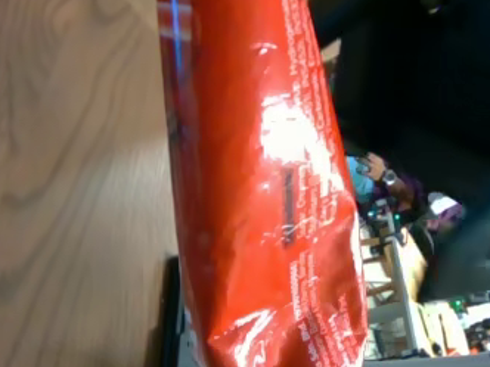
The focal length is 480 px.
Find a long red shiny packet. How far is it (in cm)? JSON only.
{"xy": [261, 187], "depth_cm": 6.0}
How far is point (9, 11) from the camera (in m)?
0.468
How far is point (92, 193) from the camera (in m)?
0.493
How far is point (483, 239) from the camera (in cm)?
9.0
